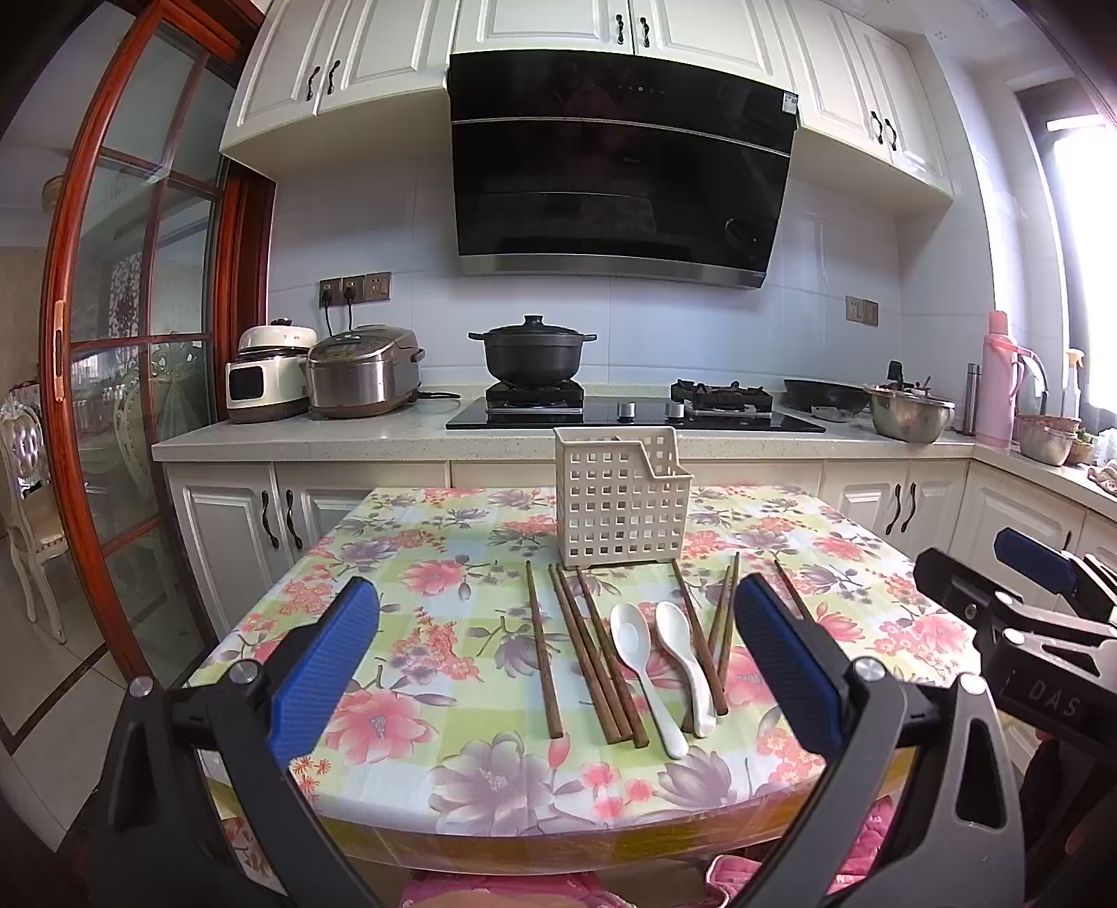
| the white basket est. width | 6 inches |
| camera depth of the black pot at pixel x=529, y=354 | 36 inches |
